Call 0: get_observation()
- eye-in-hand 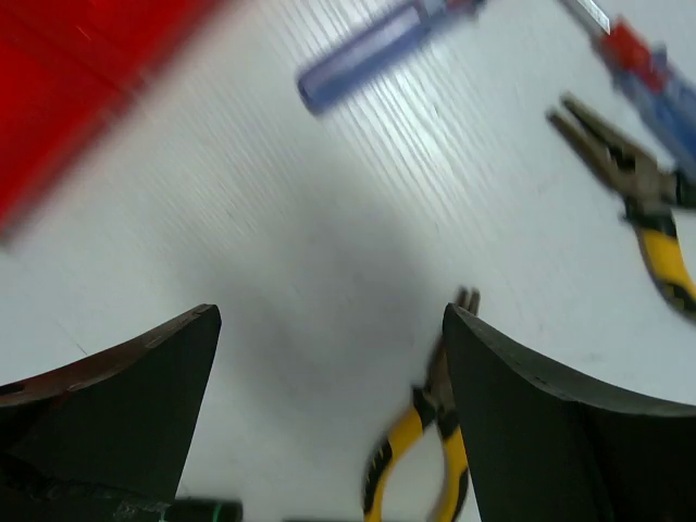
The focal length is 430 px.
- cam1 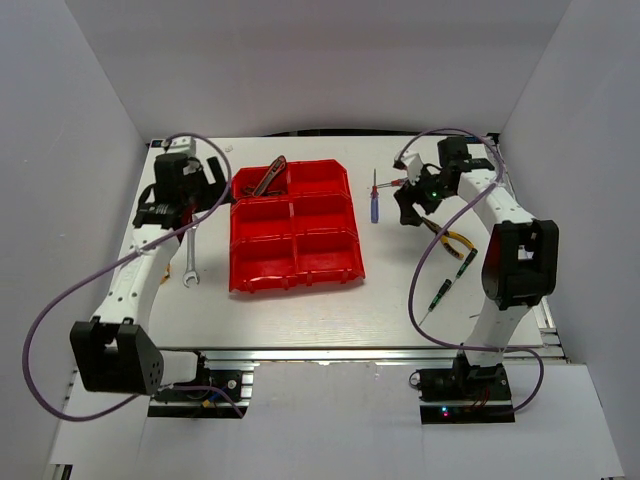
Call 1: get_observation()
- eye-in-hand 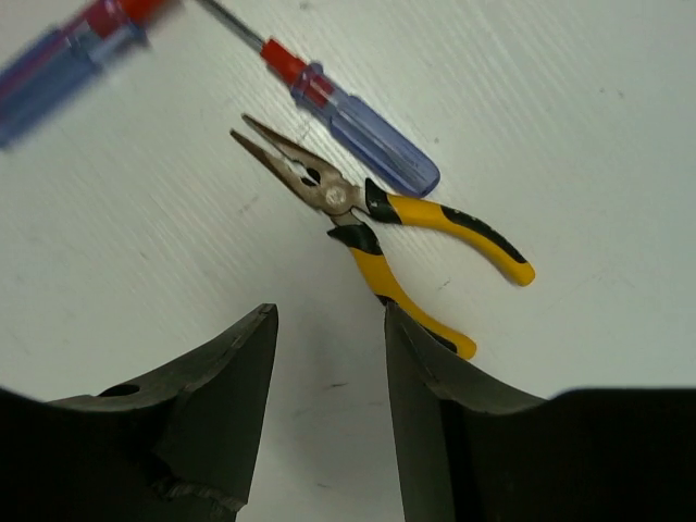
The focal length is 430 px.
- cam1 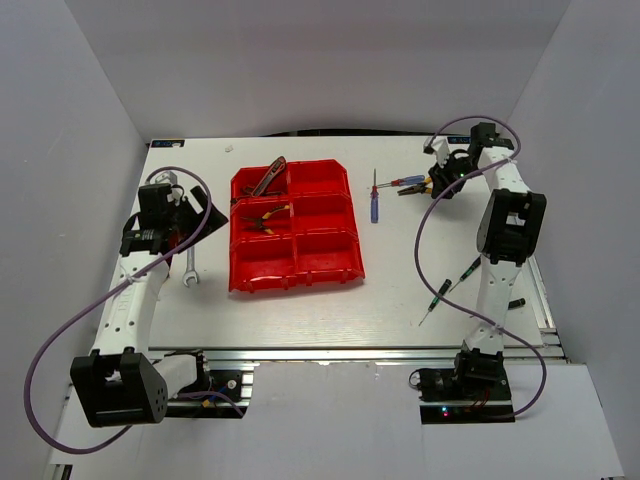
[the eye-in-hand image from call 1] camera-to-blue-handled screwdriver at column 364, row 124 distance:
201 mm
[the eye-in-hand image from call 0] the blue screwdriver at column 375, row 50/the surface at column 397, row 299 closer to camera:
The blue screwdriver at column 375, row 50
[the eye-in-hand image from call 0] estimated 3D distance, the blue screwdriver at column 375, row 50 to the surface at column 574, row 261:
155 mm
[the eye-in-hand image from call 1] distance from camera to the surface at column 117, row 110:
212 mm
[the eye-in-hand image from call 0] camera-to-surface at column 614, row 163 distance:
216 mm
